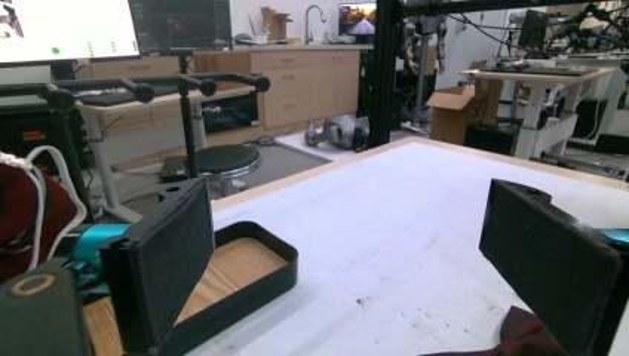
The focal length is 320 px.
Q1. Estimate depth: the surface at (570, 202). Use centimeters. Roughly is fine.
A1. Maybe 47 cm.

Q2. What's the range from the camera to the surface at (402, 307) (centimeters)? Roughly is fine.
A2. Maybe 28 cm.

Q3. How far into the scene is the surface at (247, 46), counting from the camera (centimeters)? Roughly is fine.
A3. 272 cm.

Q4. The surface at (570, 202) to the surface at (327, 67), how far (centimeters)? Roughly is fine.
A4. Straight line: 310 cm.

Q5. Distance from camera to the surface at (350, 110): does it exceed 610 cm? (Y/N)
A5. N.

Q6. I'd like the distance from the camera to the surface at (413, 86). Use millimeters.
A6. The surface at (413, 86) sits about 3704 mm away.

